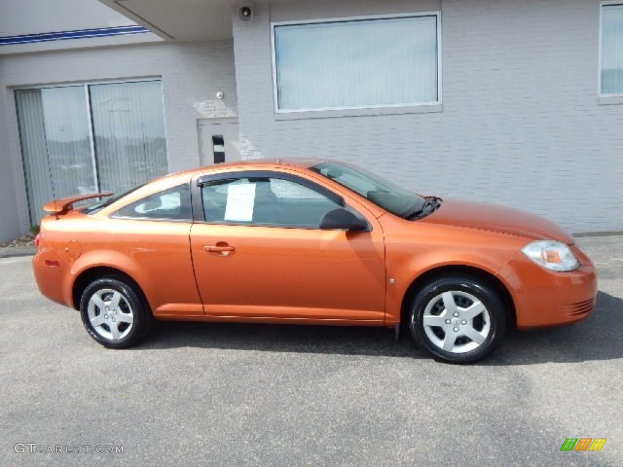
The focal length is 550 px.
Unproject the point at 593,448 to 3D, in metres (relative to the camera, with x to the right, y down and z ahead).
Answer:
(1.52, 1.16, 2.98)

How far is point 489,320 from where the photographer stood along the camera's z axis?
3938 mm

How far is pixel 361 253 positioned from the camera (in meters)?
4.06

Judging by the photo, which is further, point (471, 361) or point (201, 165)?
point (201, 165)

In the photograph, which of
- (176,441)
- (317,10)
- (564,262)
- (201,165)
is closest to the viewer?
(176,441)

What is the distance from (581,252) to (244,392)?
107 inches

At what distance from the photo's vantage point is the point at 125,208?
4.69m

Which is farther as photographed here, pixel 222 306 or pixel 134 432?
pixel 222 306

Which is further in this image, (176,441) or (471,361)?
(471,361)

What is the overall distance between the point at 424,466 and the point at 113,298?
115 inches

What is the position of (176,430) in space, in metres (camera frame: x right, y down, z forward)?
(-0.82, 1.19, 3.36)

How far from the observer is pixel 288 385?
3859 millimetres

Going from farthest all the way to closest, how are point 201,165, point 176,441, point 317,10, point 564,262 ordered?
1. point 201,165
2. point 317,10
3. point 564,262
4. point 176,441

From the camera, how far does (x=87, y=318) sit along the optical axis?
471 centimetres

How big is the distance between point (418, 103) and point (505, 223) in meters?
4.62

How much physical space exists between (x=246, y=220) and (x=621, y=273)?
4.37 metres

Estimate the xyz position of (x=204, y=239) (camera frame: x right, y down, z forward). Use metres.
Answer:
(-0.85, 0.05, 4.36)

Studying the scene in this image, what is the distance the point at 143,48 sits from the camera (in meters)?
10.4

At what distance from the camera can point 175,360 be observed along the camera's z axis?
14.5ft

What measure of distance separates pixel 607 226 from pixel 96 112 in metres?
9.38

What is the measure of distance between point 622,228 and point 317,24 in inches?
221

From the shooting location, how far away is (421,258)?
4.00 meters

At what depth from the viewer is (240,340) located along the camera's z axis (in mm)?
4766
